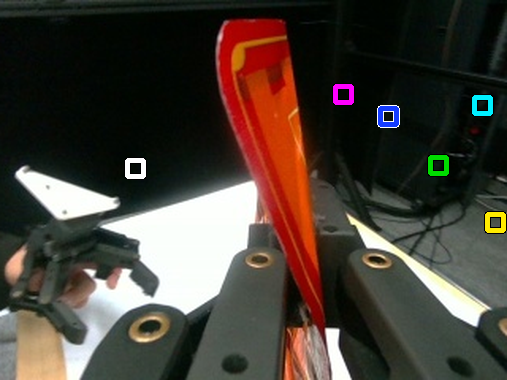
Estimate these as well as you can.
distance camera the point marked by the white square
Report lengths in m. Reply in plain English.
The point marked by the white square lies at roughly 1.30 m from the camera.

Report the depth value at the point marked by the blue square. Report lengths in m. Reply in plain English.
The distance from the camera to the point marked by the blue square is 1.49 m.

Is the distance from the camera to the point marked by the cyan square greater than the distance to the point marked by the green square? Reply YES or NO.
YES

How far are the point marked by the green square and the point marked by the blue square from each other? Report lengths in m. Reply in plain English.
The point marked by the green square and the point marked by the blue square are 0.34 m apart.

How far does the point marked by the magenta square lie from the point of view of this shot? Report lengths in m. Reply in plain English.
The range from the camera to the point marked by the magenta square is 1.61 m.

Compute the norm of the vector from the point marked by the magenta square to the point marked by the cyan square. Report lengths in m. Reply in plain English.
Measured point to point, the point marked by the magenta square and the point marked by the cyan square are 0.86 m apart.

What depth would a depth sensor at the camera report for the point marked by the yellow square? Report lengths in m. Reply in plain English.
The camera's distance to the point marked by the yellow square comes out to 1.69 m.

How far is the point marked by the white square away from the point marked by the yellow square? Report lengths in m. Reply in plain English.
The distance from the point marked by the white square to the point marked by the yellow square is 1.72 m.

